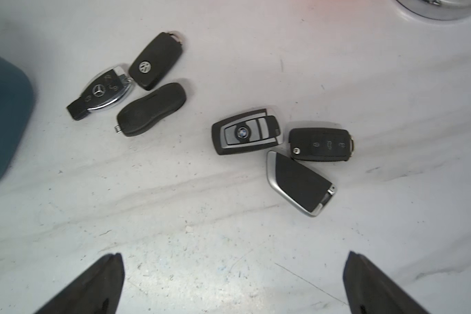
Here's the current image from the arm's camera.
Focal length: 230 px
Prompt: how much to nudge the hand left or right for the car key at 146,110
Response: 9.6 cm to the left.

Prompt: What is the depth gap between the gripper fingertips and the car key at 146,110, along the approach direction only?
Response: 17.1 cm.

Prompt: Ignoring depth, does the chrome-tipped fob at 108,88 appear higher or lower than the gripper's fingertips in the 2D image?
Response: Higher.

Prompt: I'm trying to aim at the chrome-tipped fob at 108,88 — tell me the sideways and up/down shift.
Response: 14.3 cm to the left, 1.6 cm up.

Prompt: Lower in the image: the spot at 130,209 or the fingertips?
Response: The fingertips.

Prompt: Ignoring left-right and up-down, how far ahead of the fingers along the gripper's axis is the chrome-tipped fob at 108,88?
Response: 19.0 cm.

